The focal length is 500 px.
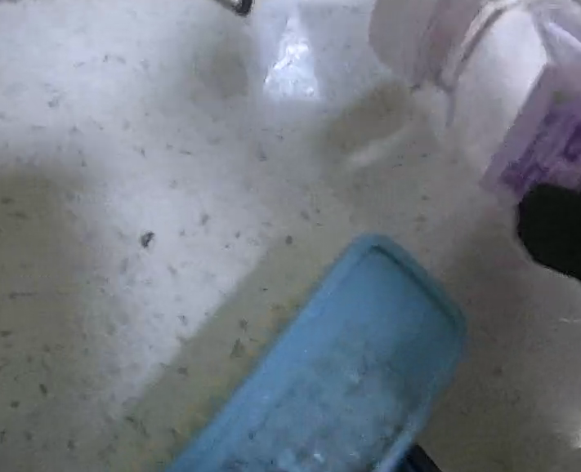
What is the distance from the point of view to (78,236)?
98mm

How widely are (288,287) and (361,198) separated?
1.17 inches

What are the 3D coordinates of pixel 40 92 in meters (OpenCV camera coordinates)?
(-0.058, -0.037, 0.107)

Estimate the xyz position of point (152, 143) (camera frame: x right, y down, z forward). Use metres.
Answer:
(-0.031, -0.022, 0.110)

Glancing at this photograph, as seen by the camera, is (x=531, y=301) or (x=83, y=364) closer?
(x=83, y=364)

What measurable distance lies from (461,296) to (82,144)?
9.8 centimetres

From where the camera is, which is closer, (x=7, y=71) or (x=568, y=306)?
(x=7, y=71)

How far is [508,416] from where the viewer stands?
4.57 inches

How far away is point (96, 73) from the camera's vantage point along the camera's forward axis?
11.3cm

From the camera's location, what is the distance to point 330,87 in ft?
0.427

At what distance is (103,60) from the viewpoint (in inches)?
4.53

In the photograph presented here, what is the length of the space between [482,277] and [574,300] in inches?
1.54

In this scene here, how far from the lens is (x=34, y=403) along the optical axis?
0.085m

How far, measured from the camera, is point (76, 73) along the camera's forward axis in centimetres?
11.1

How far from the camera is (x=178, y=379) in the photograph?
0.311 ft

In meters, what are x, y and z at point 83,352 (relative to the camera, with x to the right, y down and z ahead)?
(-0.040, 0.023, 0.091)

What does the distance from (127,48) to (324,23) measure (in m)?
0.057

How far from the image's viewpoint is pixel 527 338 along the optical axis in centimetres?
12.5

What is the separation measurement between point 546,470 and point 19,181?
15.3cm

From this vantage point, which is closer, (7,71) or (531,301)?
(7,71)

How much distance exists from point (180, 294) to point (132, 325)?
1.2cm
